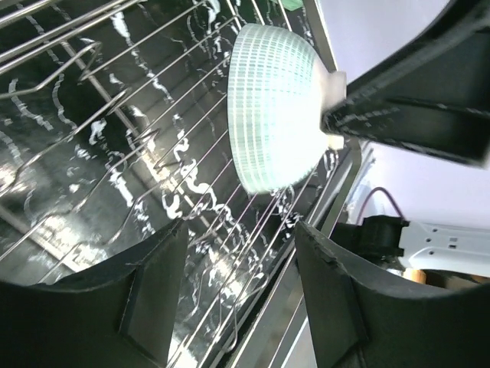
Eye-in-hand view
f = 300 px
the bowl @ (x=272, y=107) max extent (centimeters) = 9
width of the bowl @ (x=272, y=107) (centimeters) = 6
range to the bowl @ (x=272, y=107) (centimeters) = 16
